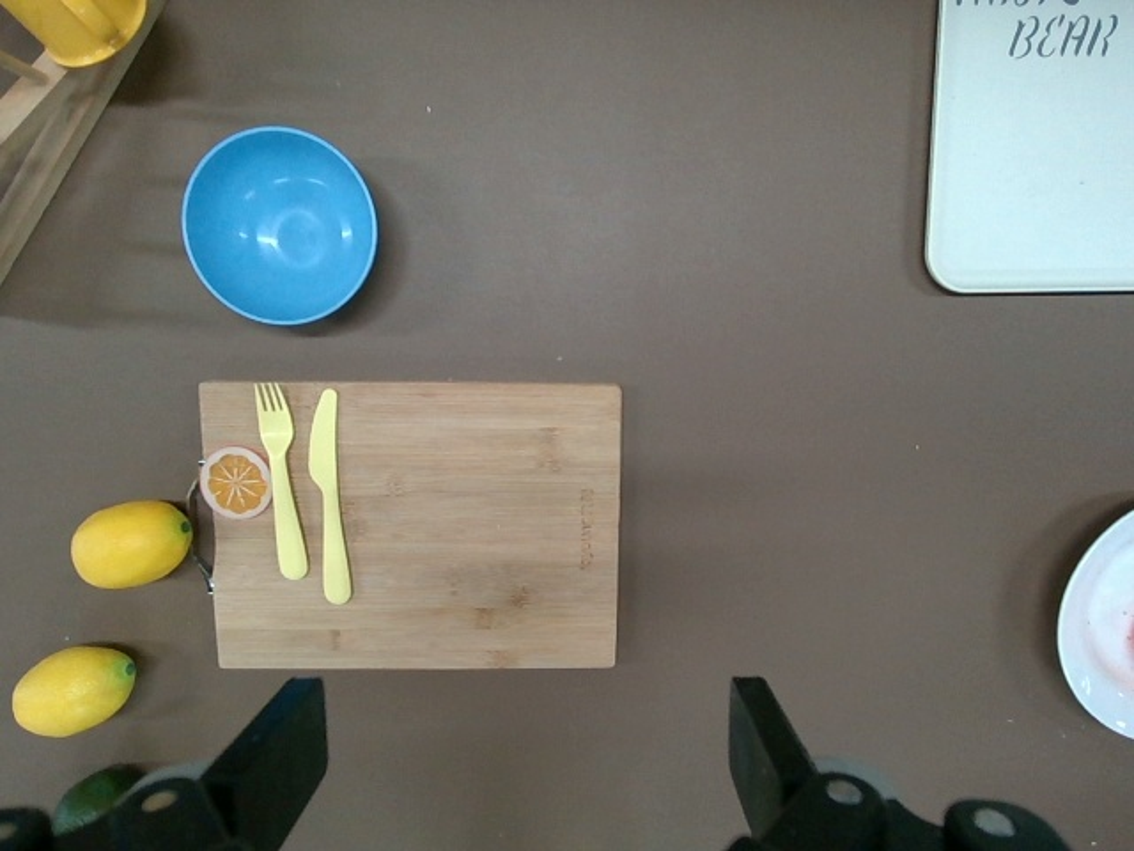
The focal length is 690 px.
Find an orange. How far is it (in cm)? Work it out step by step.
Position in the image: (234, 474)
Endpoints: (235, 447), (235, 518)
Size in the image = 518 - 447 = 71 px
Actual size ~ 5.7 cm
Depth = focal length * actual size / size in the image = 690 * 5.7 / 71 = 55.4 cm
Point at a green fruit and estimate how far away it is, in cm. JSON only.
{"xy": [93, 796], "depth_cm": 55.0}
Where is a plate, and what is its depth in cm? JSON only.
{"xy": [1095, 610], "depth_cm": 59.3}
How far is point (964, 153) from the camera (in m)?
0.540
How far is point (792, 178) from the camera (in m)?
0.540
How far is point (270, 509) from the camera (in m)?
0.546
